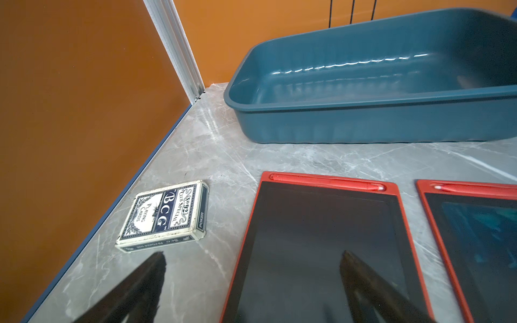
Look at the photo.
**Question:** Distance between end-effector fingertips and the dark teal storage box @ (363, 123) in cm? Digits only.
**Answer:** 18.2

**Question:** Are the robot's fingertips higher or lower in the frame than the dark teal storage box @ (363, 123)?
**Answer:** Lower.

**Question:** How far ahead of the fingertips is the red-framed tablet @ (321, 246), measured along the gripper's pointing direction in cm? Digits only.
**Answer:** 5.0

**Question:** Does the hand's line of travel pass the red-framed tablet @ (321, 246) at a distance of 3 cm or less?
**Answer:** No.

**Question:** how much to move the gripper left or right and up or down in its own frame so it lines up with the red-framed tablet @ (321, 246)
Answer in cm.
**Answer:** right 6.2, down 5.2

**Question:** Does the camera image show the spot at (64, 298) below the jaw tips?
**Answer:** Yes.

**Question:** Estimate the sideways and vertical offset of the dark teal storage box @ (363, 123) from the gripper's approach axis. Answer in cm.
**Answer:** right 12.2, up 3.1

